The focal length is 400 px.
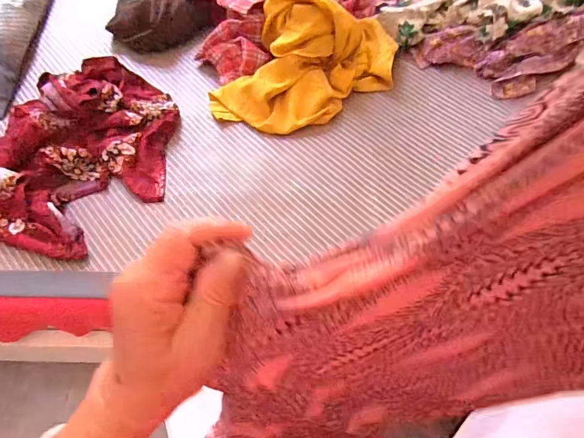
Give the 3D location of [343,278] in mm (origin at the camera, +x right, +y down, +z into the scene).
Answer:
(26, 30, 200)

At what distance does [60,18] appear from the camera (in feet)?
2.851

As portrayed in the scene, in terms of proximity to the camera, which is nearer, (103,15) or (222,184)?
(222,184)

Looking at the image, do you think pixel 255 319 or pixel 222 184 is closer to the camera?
pixel 255 319

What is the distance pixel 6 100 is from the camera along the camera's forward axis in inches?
27.86

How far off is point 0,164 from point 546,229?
685 millimetres

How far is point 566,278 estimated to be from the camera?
0.220m

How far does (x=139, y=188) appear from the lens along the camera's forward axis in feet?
2.051

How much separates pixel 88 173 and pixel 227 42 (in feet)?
1.103

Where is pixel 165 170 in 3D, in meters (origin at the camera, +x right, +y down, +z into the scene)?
(-0.206, -0.078, 0.650)

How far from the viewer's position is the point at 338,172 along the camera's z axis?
656 millimetres

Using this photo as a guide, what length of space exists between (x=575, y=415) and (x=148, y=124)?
27.90 inches

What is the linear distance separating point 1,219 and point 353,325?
0.588 m

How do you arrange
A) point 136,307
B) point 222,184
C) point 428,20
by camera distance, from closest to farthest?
point 136,307 → point 222,184 → point 428,20

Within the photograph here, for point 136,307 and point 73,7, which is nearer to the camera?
point 136,307

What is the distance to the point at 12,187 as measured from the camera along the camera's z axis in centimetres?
58.5

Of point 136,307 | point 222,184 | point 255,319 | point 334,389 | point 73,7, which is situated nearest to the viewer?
point 136,307

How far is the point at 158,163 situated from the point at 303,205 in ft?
0.811

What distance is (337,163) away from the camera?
66.6 cm

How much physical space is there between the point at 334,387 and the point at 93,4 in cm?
99.6

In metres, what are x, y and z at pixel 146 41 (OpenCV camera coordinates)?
(-0.276, -0.332, 0.771)

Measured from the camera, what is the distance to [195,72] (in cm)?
77.6

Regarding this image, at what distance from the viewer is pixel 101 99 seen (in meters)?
0.675
